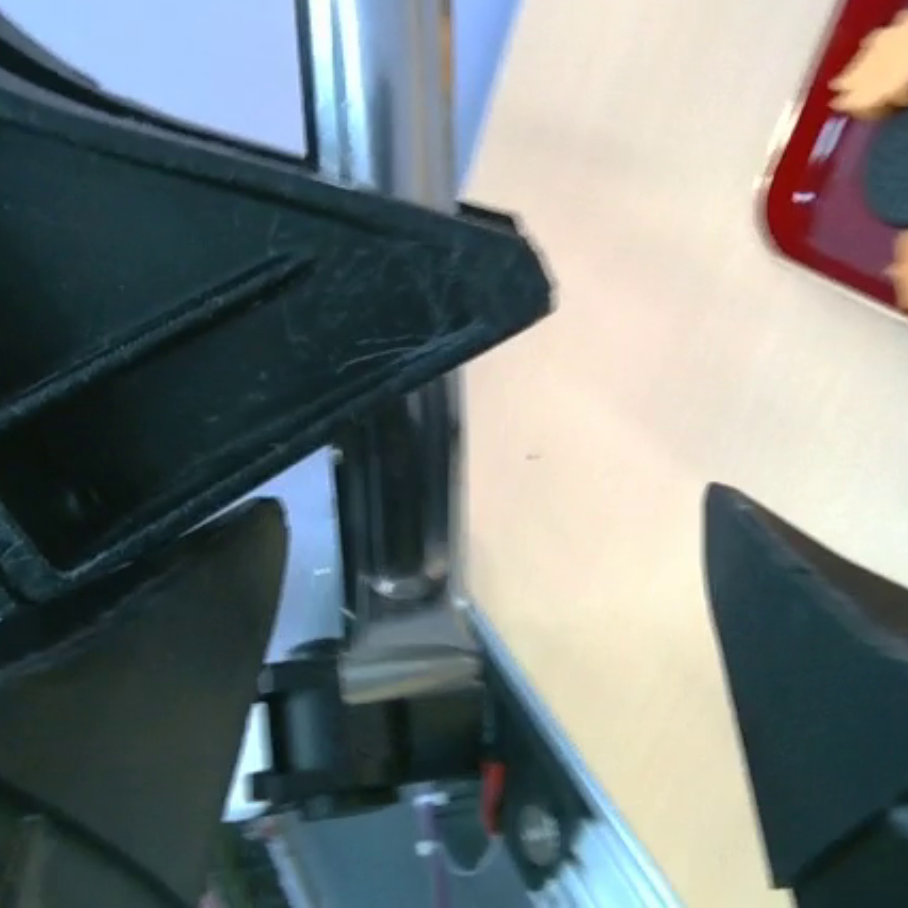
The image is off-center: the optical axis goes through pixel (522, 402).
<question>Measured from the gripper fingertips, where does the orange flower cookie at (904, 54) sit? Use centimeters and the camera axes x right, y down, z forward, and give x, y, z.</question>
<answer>(14.0, -14.2, 14.6)</answer>
